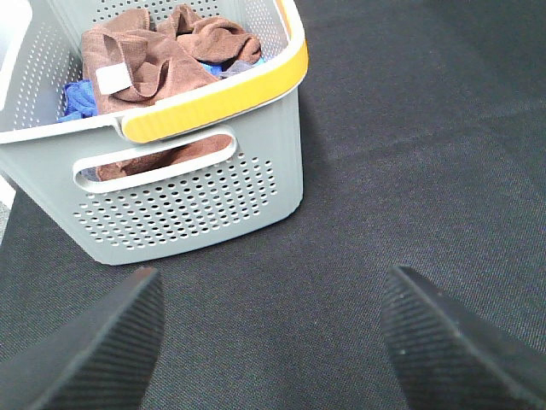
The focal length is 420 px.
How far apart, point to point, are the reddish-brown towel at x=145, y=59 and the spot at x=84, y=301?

28.7 cm

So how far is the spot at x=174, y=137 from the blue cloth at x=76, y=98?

25.5 cm

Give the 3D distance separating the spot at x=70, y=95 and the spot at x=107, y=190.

23.2 cm

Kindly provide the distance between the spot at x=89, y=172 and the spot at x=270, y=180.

14.7 cm

